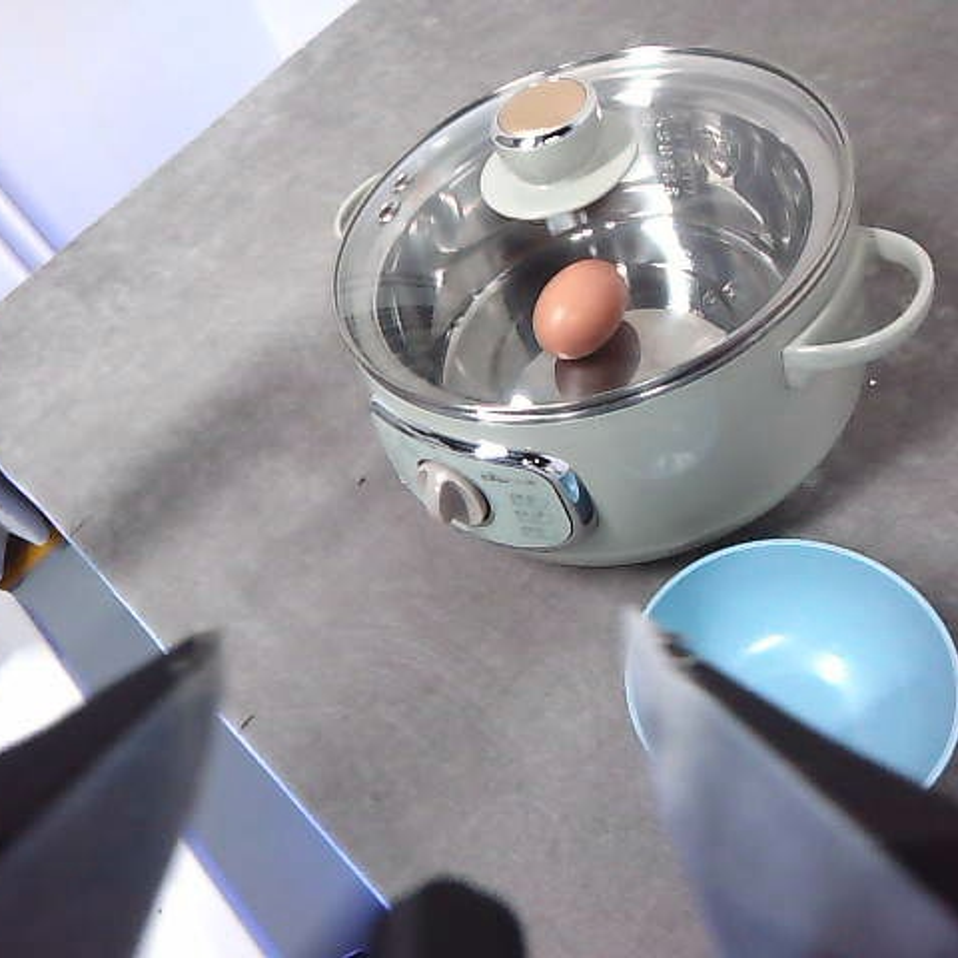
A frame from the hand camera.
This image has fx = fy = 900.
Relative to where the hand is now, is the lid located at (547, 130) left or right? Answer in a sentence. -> The lid located at (547, 130) lies to the gripper's right.
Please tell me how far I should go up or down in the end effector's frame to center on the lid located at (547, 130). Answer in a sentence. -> The up/down offset of the lid located at (547, 130) from the tool axis, in the gripper frame, is 7.1 centimeters up.
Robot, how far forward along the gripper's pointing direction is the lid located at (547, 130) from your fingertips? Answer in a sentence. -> Depth-wise, along the approach, the lid located at (547, 130) lies in front of the fingers by 28.1 centimeters.
